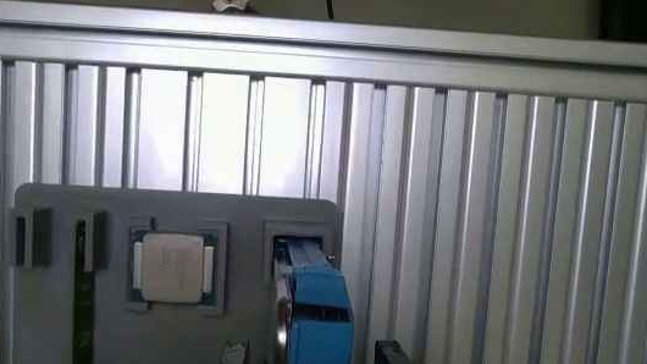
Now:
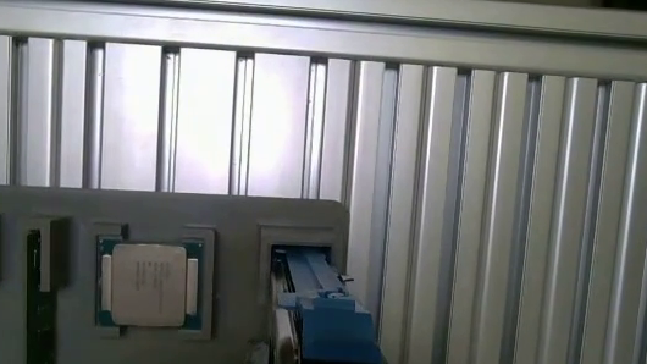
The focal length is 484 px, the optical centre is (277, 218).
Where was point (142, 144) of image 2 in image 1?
[169, 152]
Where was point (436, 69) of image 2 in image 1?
[417, 89]
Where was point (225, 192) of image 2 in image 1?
[239, 191]
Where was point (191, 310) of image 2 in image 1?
[207, 289]
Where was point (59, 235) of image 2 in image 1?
[99, 225]
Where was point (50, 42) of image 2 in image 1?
[96, 68]
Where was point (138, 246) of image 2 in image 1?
[164, 235]
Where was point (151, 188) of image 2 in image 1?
[178, 188]
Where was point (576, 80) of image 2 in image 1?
[540, 99]
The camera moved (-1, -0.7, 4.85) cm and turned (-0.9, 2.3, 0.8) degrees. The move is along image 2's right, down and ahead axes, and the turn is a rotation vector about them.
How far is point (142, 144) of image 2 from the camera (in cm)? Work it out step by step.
In image 1: (169, 152)
Lens distortion: small
Corrected for the turn = (169, 152) rotated by (0.9, -2.3, -0.8) degrees = (147, 145)
Disparity in x = 147 - 142 = 5 px, too small to triangulate
Depth ~ 25.8 cm
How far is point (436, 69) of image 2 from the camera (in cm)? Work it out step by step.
In image 1: (417, 89)
Lens distortion: small
Corrected for the turn = (417, 89) rotated by (0.9, -2.3, -0.8) degrees = (395, 80)
Disparity in x = 395 - 436 = -41 px
Pixels from centre = 395 - 277 = 118 px
Depth = (focal length * move right - pixels from centre * move ahead) / disparity = (484 * (-1) - 118 * 4.85) / (-41) = (-484 - 572.3) / (-41) = -1056.3 / (-41) = 25.8 cm
